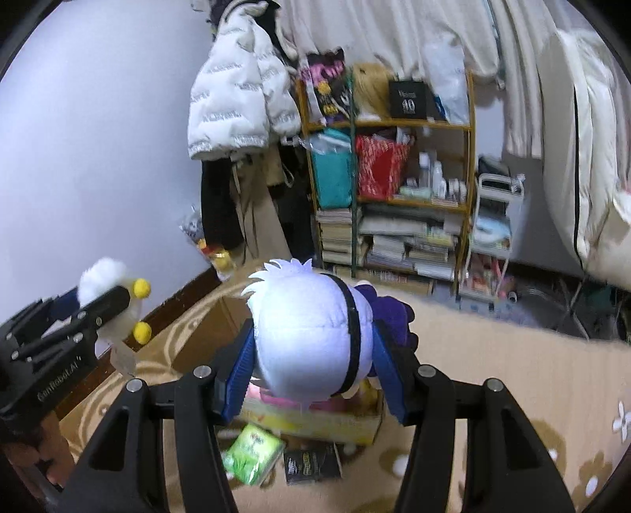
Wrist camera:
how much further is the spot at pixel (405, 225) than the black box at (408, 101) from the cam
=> 29.8 centimetres
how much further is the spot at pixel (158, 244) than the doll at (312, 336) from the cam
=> 93.7 centimetres
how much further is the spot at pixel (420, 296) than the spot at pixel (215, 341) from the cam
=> 73.0 centimetres
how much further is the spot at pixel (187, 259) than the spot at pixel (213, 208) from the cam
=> 20.6 centimetres
